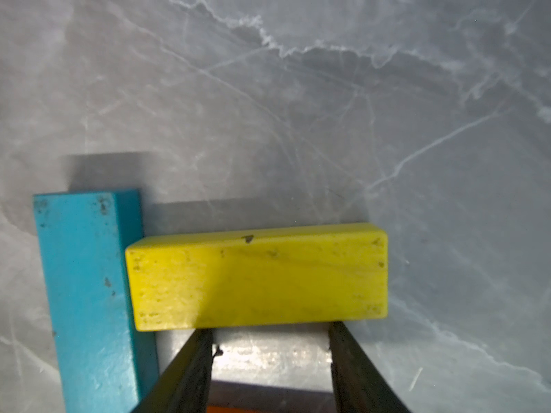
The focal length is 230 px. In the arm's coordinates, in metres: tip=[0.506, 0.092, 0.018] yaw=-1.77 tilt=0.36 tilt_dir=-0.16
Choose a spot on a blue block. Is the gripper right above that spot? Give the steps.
Blue block: pixel (87, 286)
Where the gripper would land: (272, 328)
Error right in the image ≈ -0.066 m
Error up in the image ≈ 0.023 m
Image right, in the arm's axes = (cos(yaw), sin(yaw)) = (cos(-1.77), sin(-1.77)) = (-0.198, -0.980)
Image up, in the arm's axes = (-sin(yaw), cos(yaw)) = (0.980, -0.198)
Move = error right × image right + error up × image up = -0.066 × (-0.198, -0.980) + 0.023 × (0.980, -0.198) = (0.036, 0.060) m
Target = tip + move = (0.506, 0.092) + (0.036, 0.060) = (0.542, 0.152) m
Distance to move = √(0.036² + 0.060²) = 0.070 m
Lined up (within 0.02 m)? 0.070 ≥ 0.02, so no
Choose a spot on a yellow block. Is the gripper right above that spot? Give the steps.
Yellow block: pixel (258, 275)
Where the gripper would land: (272, 328)
Error right in the image ≈ -0.006 m
Error up in the image ≈ 0.028 m
Image right, in the arm's axes = (cos(yaw), sin(yaw)) = (cos(-1.77), sin(-1.77)) = (-0.198, -0.980)
Image up, in the arm's axes = (-sin(yaw), cos(yaw)) = (0.980, -0.198)
Move = error right × image right + error up × image up = -0.006 × (-0.198, -0.980) + 0.028 × (0.980, -0.198) = (0.029, 0.000) m
Target = tip + move = (0.506, 0.092) + (0.029, 0.000) = (0.535, 0.092) m
Distance to move = √(0.029² + 0.000²) = 0.029 m
Lined up (within 0.02 m)? 0.029 ≥ 0.02, so no
